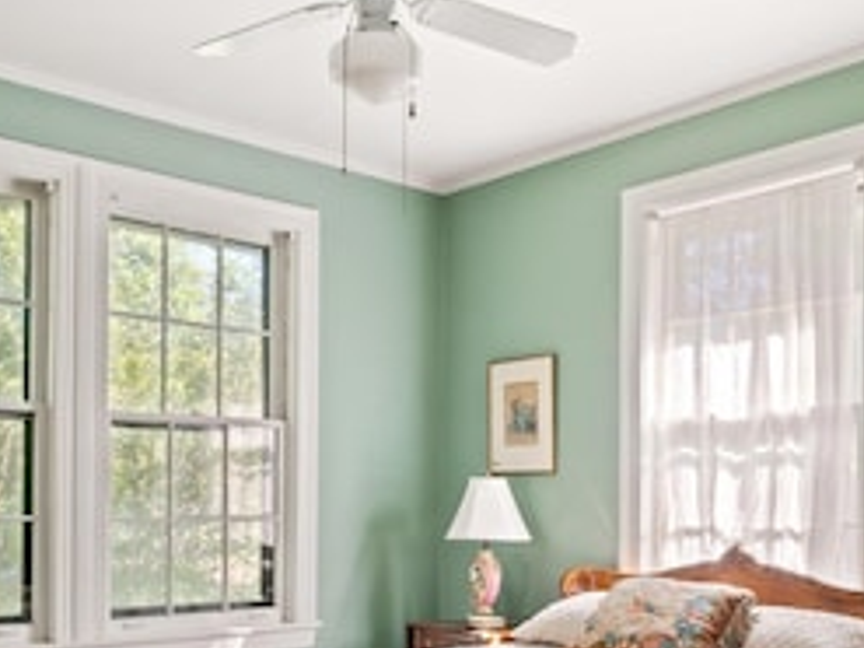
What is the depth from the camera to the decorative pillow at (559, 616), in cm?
396.7
